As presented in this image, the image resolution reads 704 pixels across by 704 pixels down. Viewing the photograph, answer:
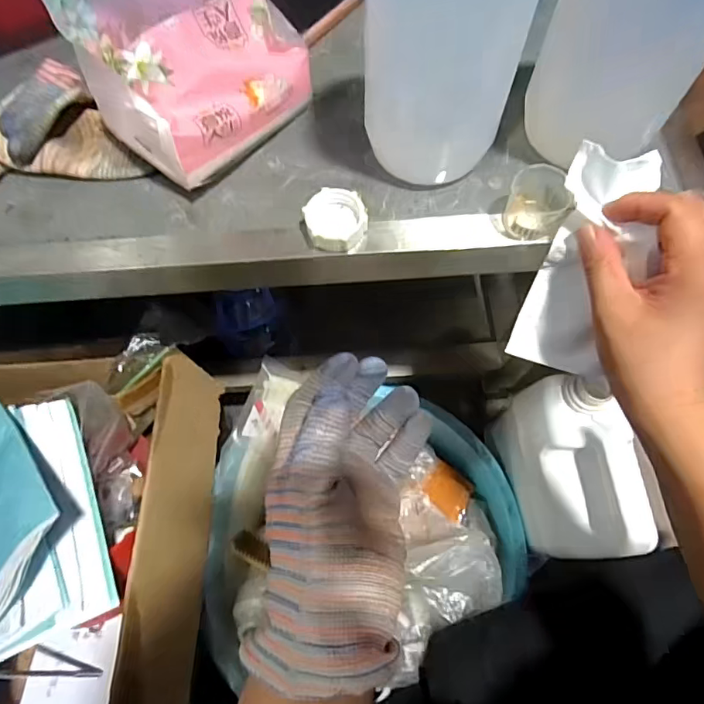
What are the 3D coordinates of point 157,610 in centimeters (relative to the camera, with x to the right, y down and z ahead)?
(-16.6, 22.1, 42.4)

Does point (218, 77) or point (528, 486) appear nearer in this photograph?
point (218, 77)

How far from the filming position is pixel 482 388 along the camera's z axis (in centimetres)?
73.8

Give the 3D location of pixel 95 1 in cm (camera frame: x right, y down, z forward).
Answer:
(-16.1, -22.0, 31.2)

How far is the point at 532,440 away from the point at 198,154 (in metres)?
0.417

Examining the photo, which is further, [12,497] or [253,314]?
[253,314]

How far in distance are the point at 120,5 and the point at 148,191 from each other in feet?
0.376

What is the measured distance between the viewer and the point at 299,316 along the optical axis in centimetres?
73.3

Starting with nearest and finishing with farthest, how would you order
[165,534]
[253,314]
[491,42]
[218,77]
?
[491,42] < [218,77] < [165,534] < [253,314]

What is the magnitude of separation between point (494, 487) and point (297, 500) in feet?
1.325

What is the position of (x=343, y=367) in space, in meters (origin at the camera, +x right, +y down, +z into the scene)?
(-0.005, 0.009, 0.296)

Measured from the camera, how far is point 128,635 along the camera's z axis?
1.313 ft

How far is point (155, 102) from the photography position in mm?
287

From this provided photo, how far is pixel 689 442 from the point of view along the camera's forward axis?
273 millimetres

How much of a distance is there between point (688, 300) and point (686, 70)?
0.445 ft

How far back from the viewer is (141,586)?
416 millimetres

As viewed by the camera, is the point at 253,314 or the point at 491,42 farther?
the point at 253,314

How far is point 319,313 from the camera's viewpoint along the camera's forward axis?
2.445 ft

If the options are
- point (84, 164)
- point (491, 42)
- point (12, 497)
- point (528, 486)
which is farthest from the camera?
point (528, 486)

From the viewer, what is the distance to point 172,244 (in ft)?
1.100

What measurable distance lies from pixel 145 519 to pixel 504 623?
34.4cm

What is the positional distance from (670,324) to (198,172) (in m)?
0.295

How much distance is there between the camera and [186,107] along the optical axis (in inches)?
11.62
